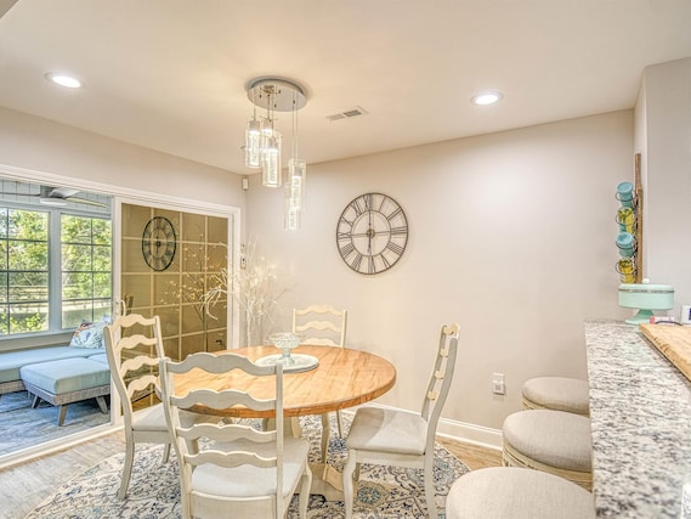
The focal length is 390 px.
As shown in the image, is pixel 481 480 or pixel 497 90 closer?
pixel 481 480

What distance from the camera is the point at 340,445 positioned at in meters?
2.88

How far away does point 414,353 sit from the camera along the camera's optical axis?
337 cm

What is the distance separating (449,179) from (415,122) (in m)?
0.63

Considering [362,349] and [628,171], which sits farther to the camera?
[362,349]

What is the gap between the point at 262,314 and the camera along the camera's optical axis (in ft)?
13.9

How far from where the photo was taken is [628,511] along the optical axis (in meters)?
0.56

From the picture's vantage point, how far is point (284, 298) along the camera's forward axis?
415 centimetres

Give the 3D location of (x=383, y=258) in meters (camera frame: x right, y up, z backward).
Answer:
(0.34, 0.01, -3.53)

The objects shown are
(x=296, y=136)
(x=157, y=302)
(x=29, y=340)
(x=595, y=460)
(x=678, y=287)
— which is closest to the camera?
(x=595, y=460)

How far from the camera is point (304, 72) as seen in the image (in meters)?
2.09

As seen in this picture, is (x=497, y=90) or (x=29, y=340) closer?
(x=497, y=90)

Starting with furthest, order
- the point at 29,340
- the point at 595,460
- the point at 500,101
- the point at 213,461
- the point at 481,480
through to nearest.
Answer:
the point at 29,340 > the point at 500,101 > the point at 213,461 > the point at 481,480 > the point at 595,460

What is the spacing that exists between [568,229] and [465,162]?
0.92m

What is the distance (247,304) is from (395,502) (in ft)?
8.73

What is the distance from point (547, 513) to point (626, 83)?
232cm

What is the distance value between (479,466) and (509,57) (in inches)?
101

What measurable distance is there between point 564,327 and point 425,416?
1.23 metres

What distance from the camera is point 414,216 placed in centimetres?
337

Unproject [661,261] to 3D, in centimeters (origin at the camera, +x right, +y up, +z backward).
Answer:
(164, -1, -201)

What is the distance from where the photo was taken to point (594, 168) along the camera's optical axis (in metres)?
2.67

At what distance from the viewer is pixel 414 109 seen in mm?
2602

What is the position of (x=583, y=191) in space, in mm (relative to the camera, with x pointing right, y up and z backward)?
(1659, 475, -2699)
